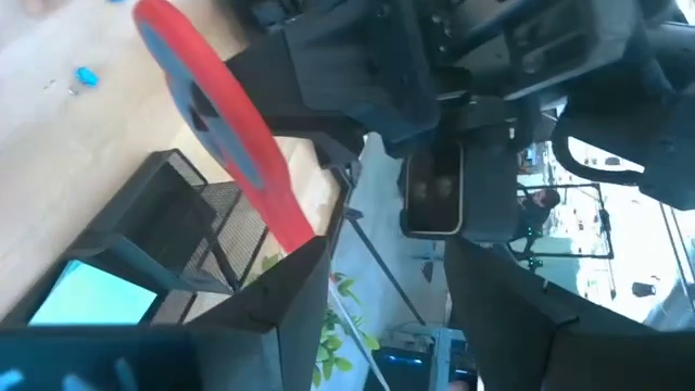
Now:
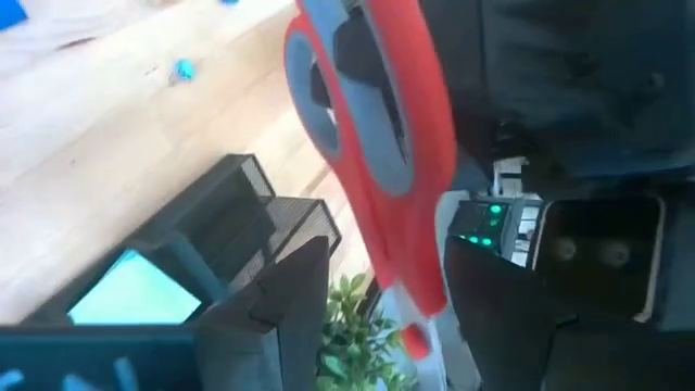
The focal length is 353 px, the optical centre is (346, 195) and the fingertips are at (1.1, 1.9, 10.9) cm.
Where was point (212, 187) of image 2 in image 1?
[143, 185]
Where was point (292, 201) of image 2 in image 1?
[226, 185]
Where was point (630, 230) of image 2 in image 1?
[450, 168]
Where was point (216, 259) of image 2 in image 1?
[162, 252]
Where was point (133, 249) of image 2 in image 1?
[75, 259]
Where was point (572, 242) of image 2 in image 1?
[424, 184]
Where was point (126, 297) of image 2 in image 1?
[81, 303]
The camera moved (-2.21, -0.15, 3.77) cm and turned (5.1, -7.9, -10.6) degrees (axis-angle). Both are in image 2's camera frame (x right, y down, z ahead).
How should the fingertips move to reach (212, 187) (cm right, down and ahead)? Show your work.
Same point in image 1: (143, 185)
Lens distortion: small
With the camera's turn undone = (143, 185) rotated by (-5.1, 7.9, 10.6) degrees = (206, 186)
Shift in x = 206 - 212 = -6 px, too small to triangulate
Depth by eye: about 32.2 cm
Right of the camera = (x - centre x) * depth / focal length = (212 - 346) * 32.2 / 353 = -12.2 cm
Down from the camera = (y - centre y) * depth / focal length = (187 - 195) * 32.2 / 353 = -0.7 cm
From the fingertips = (right, down, depth) - fingertips = (-12.2, -0.7, 32.2) - (1.1, 1.9, 10.9) = (-13.3, -2.6, 21.3) cm
Is that point where the fingertips would close? no
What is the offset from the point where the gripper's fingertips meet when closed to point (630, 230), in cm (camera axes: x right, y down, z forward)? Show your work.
Same point in image 1: (450, 168)
Lens distortion: small
With the camera's turn undone = (450, 168) rotated by (-5.1, 7.9, 10.6) degrees = (506, 224)
Shift in x = 506 - 630 = -124 px
Pixels from centre = 506 - 346 = 160 px
Depth = (focal length * move right - pixels from centre * move ahead) / shift = (353 * (-2.21) - 160 * 3.77) / (-124) = (-780.13 - 603.2) / (-124) = -1383.33 / (-124) = 11.2 cm
Right of the camera = (x - centre x) * depth / focal length = (630 - 346) * 11.2 / 353 = 9.0 cm
Down from the camera = (y - centre y) * depth / focal length = (230 - 195) * 11.2 / 353 = 1.1 cm
From the fingertips = (right, down, depth) - fingertips = (9.0, 1.1, 11.2) - (1.1, 1.9, 10.9) = (7.9, -0.8, 0.3) cm
Is that point where the fingertips would close? no
